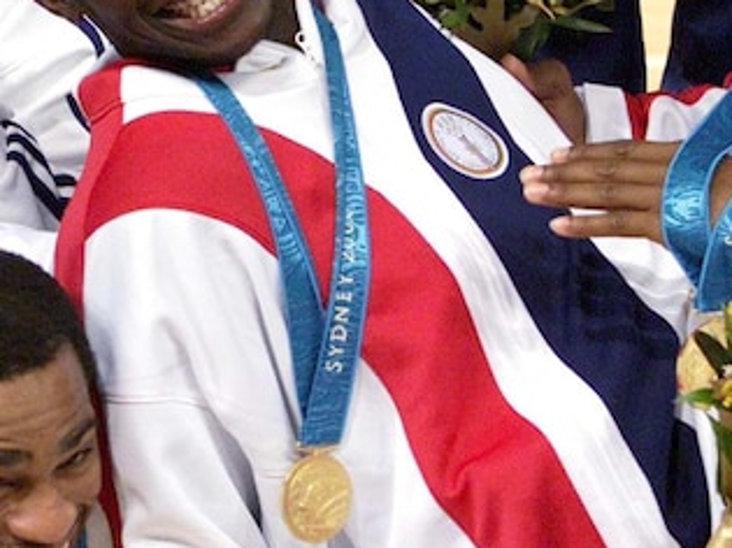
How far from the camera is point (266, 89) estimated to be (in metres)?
7.79

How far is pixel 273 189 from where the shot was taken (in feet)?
24.8

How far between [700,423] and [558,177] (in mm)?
350

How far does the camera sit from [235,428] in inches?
293

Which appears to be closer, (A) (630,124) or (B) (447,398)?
(B) (447,398)

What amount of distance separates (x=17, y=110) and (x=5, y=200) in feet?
1.07

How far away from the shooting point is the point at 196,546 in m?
7.47

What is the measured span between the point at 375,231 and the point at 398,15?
676 mm

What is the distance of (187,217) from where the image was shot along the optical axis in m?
7.48

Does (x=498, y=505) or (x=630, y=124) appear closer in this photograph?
(x=498, y=505)

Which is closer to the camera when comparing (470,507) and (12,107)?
(470,507)

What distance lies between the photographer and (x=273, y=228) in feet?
24.7

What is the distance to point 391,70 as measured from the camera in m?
8.01

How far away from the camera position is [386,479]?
7604 millimetres

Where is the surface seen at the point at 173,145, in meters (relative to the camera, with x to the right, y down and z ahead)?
(-0.24, -0.16, 7.58)

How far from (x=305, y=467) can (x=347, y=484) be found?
0.28 feet

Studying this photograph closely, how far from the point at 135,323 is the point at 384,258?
1.13ft

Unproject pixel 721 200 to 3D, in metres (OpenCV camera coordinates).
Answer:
(0.43, -0.09, 7.55)

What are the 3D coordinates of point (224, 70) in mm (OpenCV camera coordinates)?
(-179, -257, 7803)

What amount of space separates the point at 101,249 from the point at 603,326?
2.26 feet

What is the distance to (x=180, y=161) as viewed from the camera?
7.56 meters
